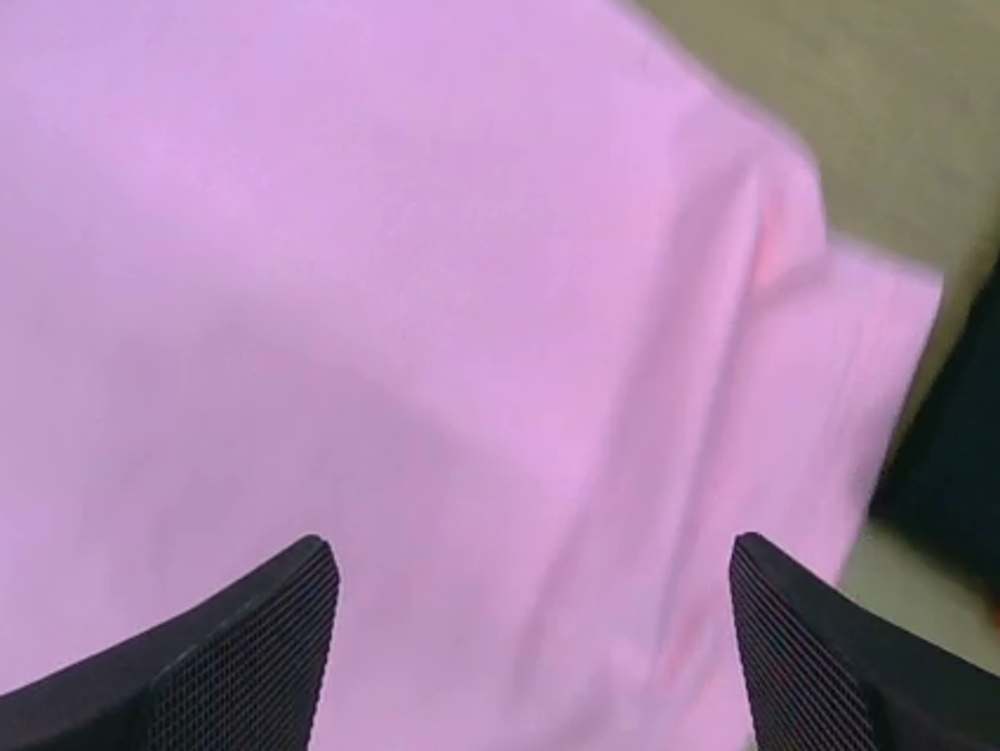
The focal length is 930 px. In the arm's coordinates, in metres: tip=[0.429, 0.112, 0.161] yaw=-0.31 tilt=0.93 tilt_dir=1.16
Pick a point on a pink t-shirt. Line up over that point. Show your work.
Pink t-shirt: at (262, 203)
Going straight down, the gripper lands at: (488, 520)
Offset right in the image ≈ -0.068 m
Offset up in the image ≈ 0.097 m
Image right, in the arm's axes = (cos(yaw), sin(yaw)) = (cos(-0.31), sin(-0.31)) = (0.952, -0.305)
Image up, in the arm's axes = (-sin(yaw), cos(yaw)) = (0.305, 0.952)
Move = offset right × image right + offset up × image up = -0.068 × (0.952, -0.305) + 0.097 × (0.305, 0.952) = (-0.035, 0.113) m
New position = tip + move = (0.429, 0.112) + (-0.035, 0.113) = (0.394, 0.225) m
Length of the move = √((-0.035)² + 0.113²) = 0.118 m
Lined up to begin with (within 0.02 m)? 0.118 ≥ 0.02, so no
